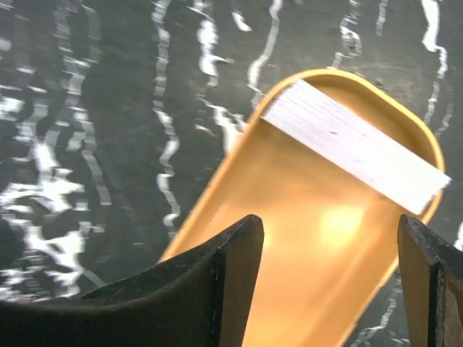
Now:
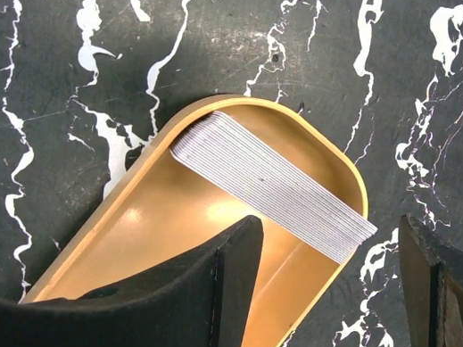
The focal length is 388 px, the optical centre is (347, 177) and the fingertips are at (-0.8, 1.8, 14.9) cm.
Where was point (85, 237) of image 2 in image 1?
[199, 205]
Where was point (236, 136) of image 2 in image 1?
[309, 95]
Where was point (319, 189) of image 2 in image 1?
[389, 142]
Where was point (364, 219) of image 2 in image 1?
[440, 172]
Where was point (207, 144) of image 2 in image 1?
[286, 104]
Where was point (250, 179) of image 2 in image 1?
[323, 132]
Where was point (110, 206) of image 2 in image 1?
[219, 175]
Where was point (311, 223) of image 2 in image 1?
[383, 172]
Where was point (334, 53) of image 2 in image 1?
[404, 34]
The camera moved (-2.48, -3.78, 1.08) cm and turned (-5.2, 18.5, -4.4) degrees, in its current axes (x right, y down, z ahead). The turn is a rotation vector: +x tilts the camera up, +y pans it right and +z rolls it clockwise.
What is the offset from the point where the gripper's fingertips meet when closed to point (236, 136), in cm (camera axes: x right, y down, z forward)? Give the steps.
Same point in image 1: (309, 95)
Lens distortion: small
Corrected for the turn = (309, 95) rotated by (5.2, -18.5, 4.4) degrees = (180, 40)
Shift in y = 40 - 136 = -96 px
Pixels from centre = 40 - 177 = -137 px
Depth = (focal length * move down - pixels from centre * move ahead) / shift = (388 * (-3.78) - (-137) * 1.08) / (-96) = (-1466.64 - (-147.96)) / (-96) = -1318.68 / (-96) = 13.7 cm
Right of the camera = (x - centre x) * depth / focal length = (236 - 347) * 13.7 / 388 = -3.9 cm
Down from the camera = (y - centre y) * depth / focal length = (136 - 177) * 13.7 / 388 = -1.4 cm
Offset = (right, down, depth) - fingertips = (-3.9, -1.4, 13.7) - (-0.8, 1.8, 14.9) = (-3.1, -3.2, -1.2) cm
Between the fingers? no
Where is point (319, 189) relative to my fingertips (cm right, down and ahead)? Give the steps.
Same point in image 1: (389, 142)
Lens distortion: small
Corrected for the turn = (389, 142) rotated by (5.2, -18.5, 4.4) degrees = (266, 103)
Shift in y = 103 - 189 = -86 px
Pixels from centre = 103 - 177 = -74 px
Depth = (focal length * move down - pixels from centre * move ahead) / shift = (388 * (-3.78) - (-74) * 1.08) / (-86) = (-1466.64 - (-79.92)) / (-86) = -1386.72 / (-86) = 16.1 cm
Right of the camera = (x - centre x) * depth / focal length = (319 - 347) * 16.1 / 388 = -1.2 cm
Down from the camera = (y - centre y) * depth / focal length = (189 - 177) * 16.1 / 388 = 0.5 cm
Offset = (right, down, depth) - fingertips = (-1.2, 0.5, 16.1) - (-0.8, 1.8, 14.9) = (-0.4, -1.3, 1.2) cm
Between the fingers? no
